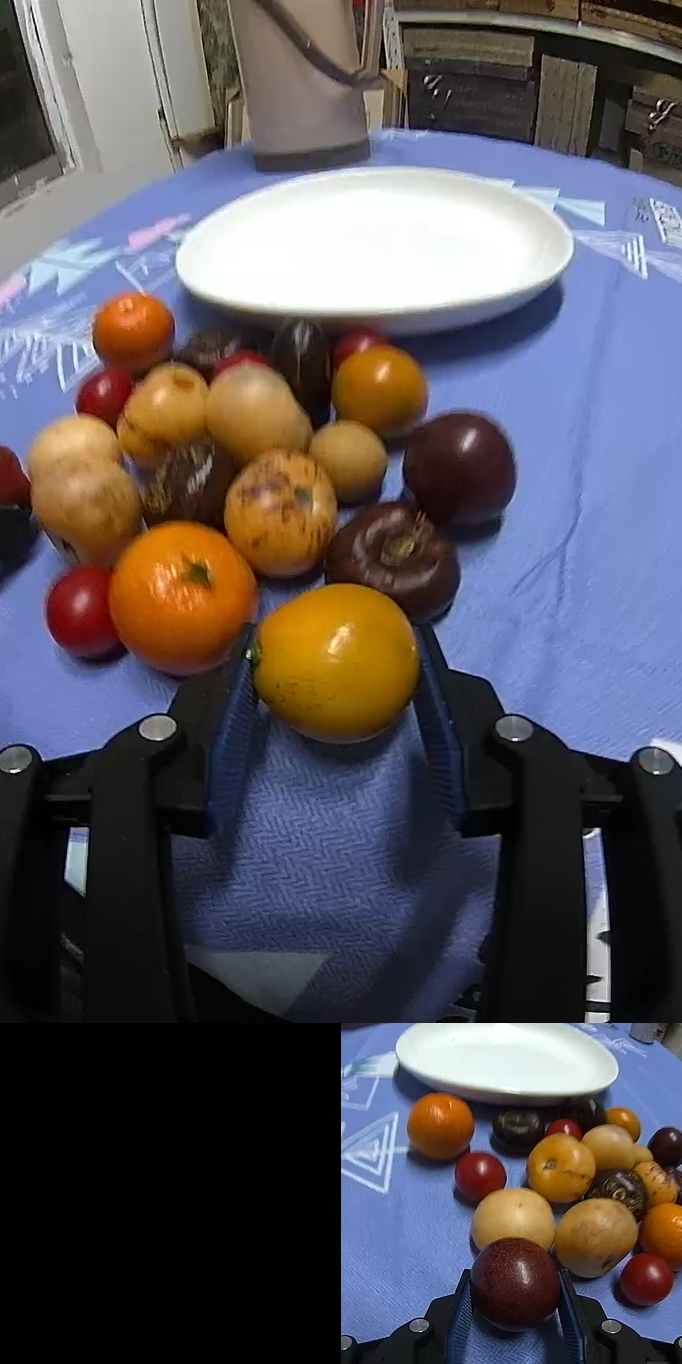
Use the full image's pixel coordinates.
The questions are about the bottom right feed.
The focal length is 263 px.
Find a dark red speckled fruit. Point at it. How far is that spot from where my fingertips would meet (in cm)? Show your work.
Where the fingertips would meet: pixel (515, 1278), depth ≈ 13.1 cm
Dark red speckled fruit: pixel (515, 1282), depth ≈ 9.5 cm
Ahead = object depth - fingertip depth = 9.5 - 13.1 = -3.6 cm
Right of the fingertips ≈ 0.0 cm
Down from the fingertips ≈ -0.8 cm
Total distance = √(ahead² + right² + down²) = √((-3.6)² + 0.0² + (-0.8)²) = 3.7 cm
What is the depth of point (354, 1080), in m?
0.234
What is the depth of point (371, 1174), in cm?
16.7
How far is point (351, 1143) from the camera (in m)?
0.180
